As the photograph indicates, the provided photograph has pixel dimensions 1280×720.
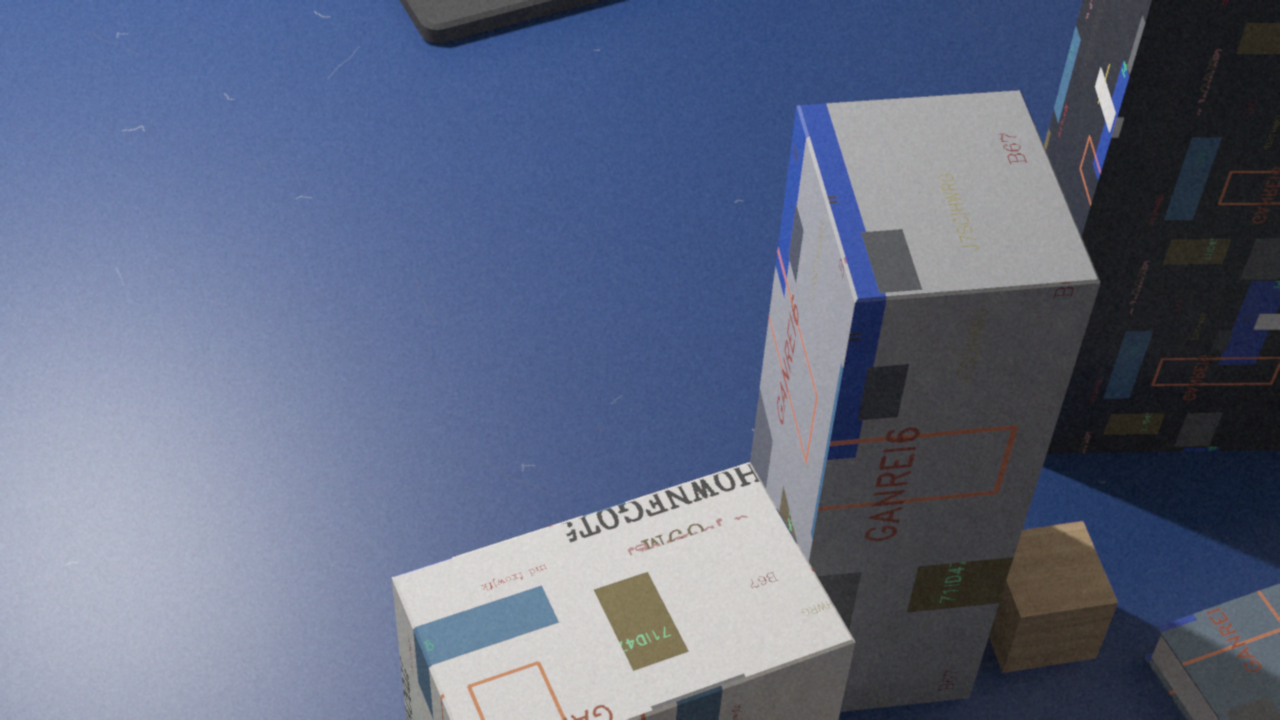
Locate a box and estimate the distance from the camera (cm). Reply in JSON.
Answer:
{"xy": [917, 370], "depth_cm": 52.7}

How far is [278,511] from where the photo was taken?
71.0cm

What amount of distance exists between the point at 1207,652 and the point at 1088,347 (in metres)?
0.116

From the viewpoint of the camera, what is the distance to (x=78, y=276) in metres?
0.785

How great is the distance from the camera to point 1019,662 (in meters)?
0.673

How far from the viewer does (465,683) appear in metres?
0.478

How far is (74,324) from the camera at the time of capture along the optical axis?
76.8 cm

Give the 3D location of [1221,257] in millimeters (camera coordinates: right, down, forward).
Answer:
(201, -35, 663)

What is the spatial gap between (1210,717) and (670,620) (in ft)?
0.830

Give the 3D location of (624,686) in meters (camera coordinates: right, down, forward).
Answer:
(-0.004, 0.082, 0.479)

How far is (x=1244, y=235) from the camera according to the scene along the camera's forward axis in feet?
2.149

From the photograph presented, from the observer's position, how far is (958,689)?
66.2 centimetres

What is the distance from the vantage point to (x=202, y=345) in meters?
0.763

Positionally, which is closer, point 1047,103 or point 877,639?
point 877,639

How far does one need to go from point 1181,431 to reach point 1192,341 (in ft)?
0.173

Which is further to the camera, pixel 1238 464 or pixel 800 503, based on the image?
pixel 1238 464

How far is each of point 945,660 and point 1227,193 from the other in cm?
18.3

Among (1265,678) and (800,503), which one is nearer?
(800,503)
